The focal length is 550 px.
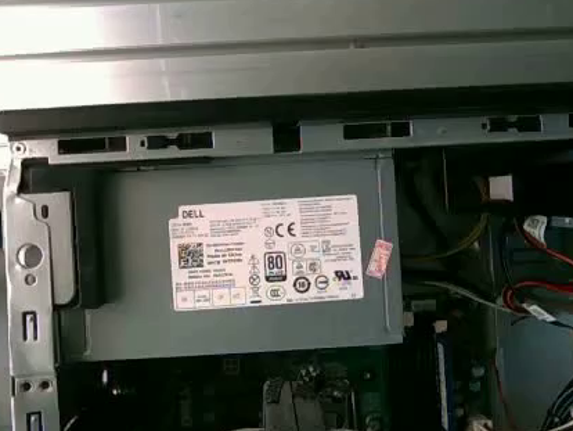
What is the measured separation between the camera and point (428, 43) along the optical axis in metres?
0.386

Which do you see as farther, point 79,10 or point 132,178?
point 79,10

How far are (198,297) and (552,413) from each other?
0.788 ft

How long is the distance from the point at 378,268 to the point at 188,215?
3.15 inches

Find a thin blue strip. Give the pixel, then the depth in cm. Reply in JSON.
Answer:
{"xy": [446, 381], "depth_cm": 34.9}

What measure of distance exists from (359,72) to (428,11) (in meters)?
0.066

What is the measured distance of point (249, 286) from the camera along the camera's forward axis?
0.735 feet

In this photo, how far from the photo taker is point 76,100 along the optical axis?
370 mm

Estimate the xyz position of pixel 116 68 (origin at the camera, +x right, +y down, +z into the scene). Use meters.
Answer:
(-0.118, -0.102, 0.371)

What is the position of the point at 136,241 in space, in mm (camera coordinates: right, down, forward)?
(-61, 11, 220)

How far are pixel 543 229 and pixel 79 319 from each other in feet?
0.820

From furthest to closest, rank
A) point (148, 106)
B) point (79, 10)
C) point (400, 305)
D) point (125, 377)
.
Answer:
point (79, 10) > point (125, 377) > point (400, 305) > point (148, 106)

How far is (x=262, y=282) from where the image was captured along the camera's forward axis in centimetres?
22.4

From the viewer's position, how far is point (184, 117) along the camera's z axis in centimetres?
20.8

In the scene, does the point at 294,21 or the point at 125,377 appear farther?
the point at 294,21

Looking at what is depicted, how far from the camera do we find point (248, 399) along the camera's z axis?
1.201ft

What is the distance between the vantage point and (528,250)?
0.362m

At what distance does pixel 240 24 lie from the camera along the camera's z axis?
376 millimetres
